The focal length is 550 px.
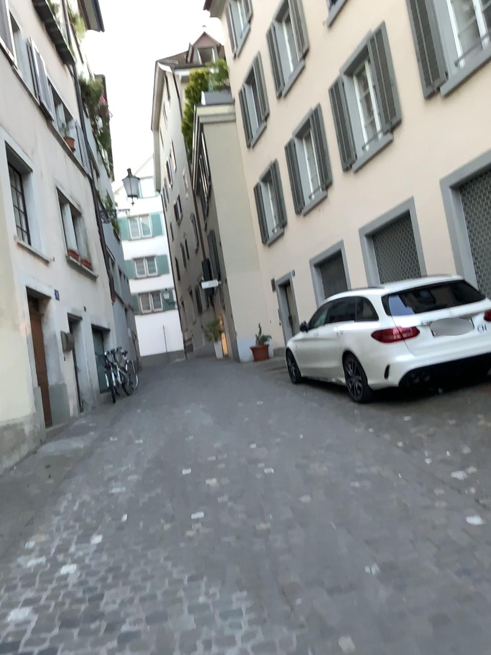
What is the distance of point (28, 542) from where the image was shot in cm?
352

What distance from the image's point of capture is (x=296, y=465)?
14.4 ft

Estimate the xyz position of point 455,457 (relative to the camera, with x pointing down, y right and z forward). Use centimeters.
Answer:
(101, 155, 402)

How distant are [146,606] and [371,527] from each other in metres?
1.30

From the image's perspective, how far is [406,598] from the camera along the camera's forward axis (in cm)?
231

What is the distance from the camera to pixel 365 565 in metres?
2.65

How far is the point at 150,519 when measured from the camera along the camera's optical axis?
11.9 ft

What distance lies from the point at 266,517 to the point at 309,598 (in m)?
1.03

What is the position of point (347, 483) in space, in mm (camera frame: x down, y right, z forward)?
(1148, 728, 3846)

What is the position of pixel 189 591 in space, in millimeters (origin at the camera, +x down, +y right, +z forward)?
(1296, -264, 2619)

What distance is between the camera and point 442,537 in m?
2.83

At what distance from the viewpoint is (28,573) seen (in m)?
3.06

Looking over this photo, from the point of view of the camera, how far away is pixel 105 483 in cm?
464

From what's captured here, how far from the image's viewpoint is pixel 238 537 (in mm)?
3180
